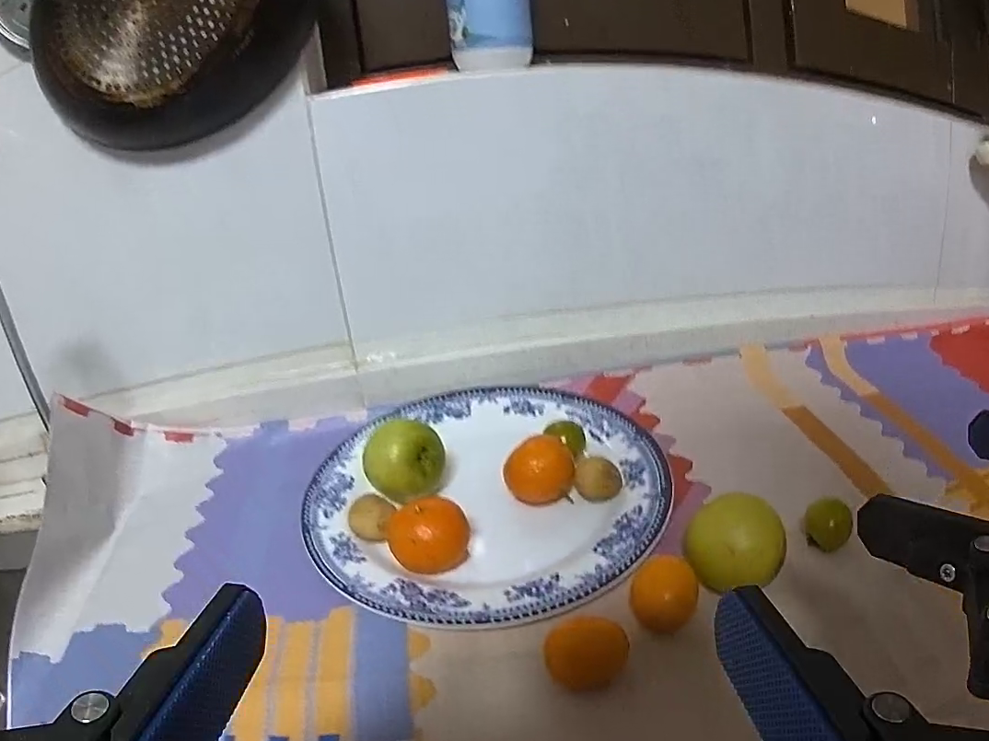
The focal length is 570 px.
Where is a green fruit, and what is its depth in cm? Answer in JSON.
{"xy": [734, 538], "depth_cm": 23.6}
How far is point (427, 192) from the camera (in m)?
0.366
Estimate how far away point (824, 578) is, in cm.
25.1
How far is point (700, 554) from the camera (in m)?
0.245
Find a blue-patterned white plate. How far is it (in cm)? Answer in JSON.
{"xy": [534, 562], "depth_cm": 28.7}
